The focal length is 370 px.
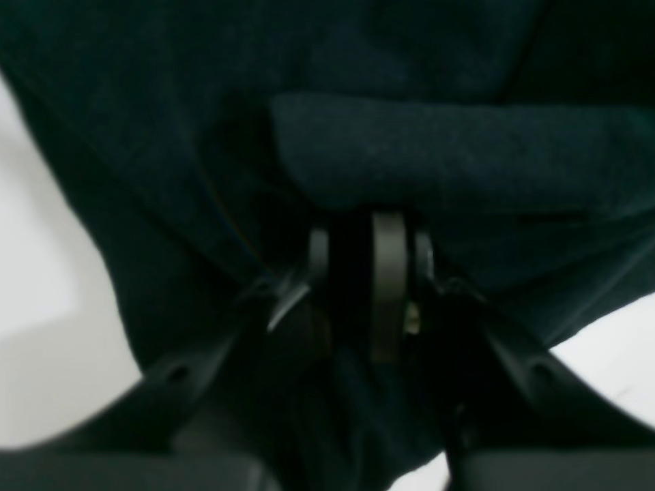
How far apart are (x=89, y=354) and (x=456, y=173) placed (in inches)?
4.64

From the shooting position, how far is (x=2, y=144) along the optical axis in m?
0.10

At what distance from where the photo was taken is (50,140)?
0.10m

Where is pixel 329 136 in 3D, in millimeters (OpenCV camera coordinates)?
(1, -28, 96)

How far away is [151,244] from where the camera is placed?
10.8 cm

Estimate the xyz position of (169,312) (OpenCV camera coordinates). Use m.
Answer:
(-0.044, 0.019, 0.110)

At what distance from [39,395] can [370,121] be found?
125 mm

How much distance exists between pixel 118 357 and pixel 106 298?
0.059 ft

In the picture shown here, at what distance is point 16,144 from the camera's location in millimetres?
103

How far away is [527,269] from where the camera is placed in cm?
11.3

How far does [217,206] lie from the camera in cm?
10.7

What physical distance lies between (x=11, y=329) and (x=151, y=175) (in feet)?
0.20

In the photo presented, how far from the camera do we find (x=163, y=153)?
0.10 meters

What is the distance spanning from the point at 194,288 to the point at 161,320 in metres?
0.01

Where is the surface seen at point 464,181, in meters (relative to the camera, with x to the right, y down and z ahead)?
(0.036, -0.017, 0.095)

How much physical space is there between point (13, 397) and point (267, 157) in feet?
0.34

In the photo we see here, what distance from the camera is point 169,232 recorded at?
108 mm

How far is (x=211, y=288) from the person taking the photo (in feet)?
0.37
